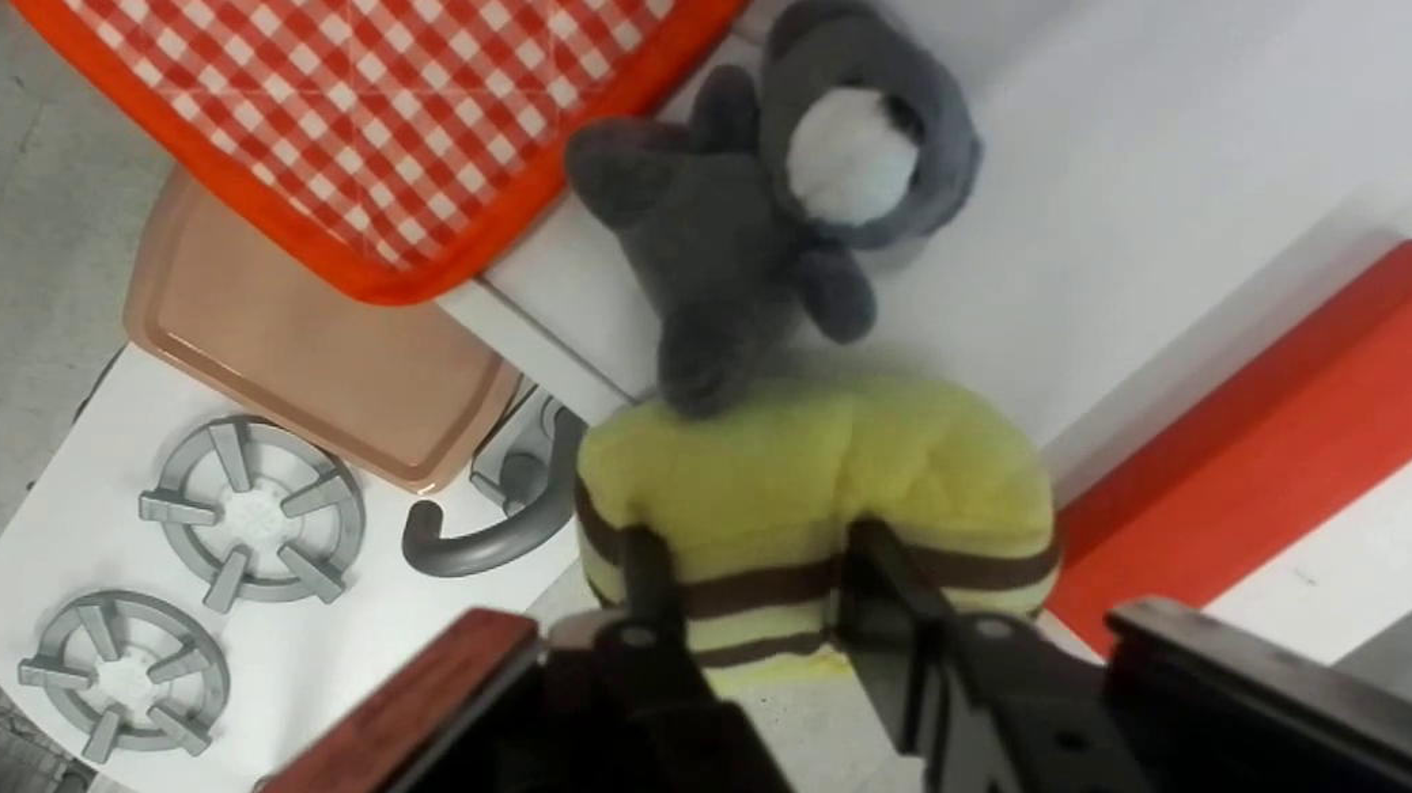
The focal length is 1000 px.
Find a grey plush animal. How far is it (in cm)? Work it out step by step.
Position in the image: (812, 167)
Endpoints: (640, 281), (960, 91)
Span in pixels = sqrt((960 - 640)^2 + (281 - 91)^2) = 372 px
Physical span ≈ 5.5 cm
Depth = focal length * physical span / span in pixels = 1000 * 5.5 / 372 = 14.8 cm
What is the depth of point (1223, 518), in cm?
19.6
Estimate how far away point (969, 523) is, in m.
0.156
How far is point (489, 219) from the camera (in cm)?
17.9
